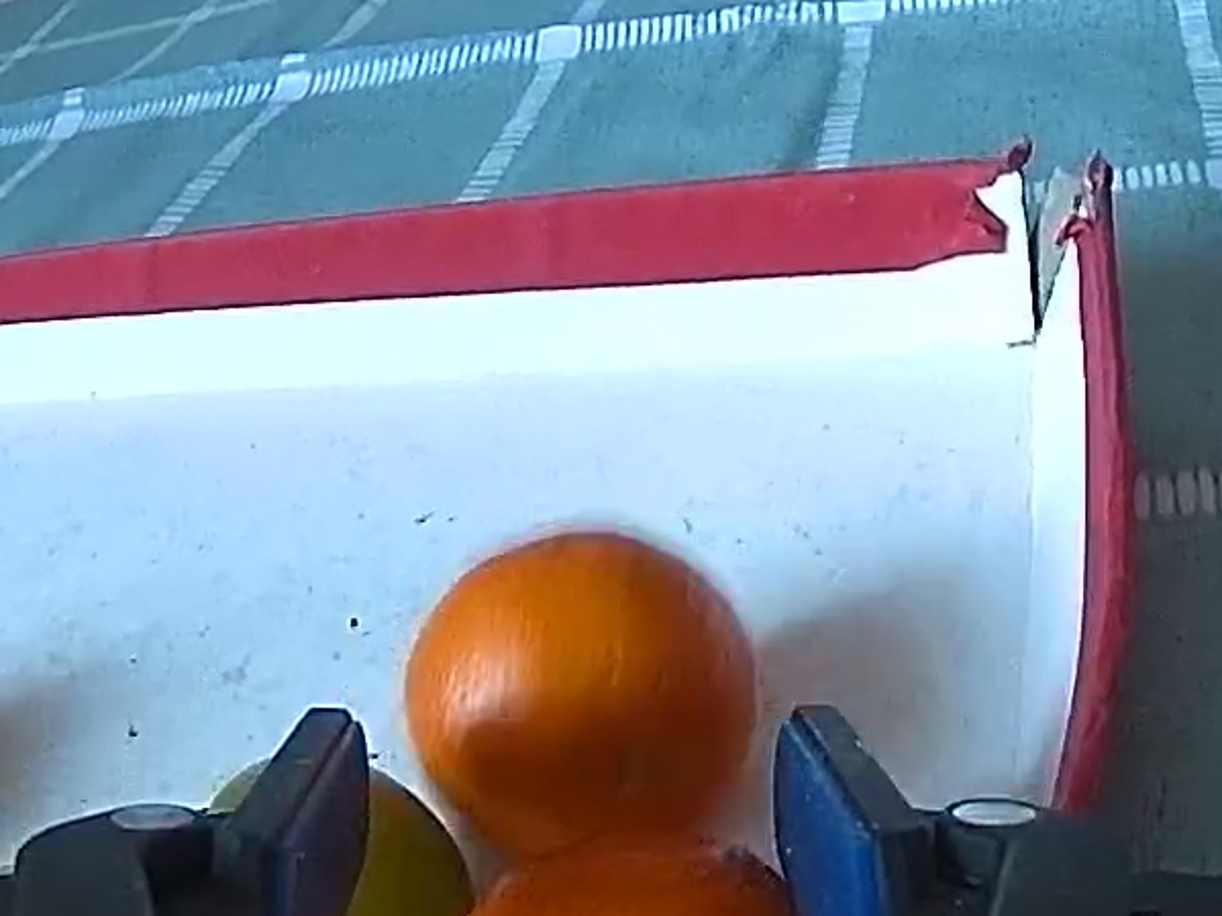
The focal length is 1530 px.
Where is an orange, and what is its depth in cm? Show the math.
Location: (580, 692)
Edges: (407, 717), (753, 660)
Span in the image = sqrt((753 - 407)**2 + (717 - 660)**2) = 351 px
Actual span ~ 3.9 cm
Depth = focal length * actual span / span in the image = 1530 * 3.9 / 351 = 17.0 cm
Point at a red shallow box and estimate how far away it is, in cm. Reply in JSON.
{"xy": [115, 506], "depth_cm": 29.1}
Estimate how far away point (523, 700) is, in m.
0.16
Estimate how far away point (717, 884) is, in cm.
15.1
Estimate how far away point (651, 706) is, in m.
0.16
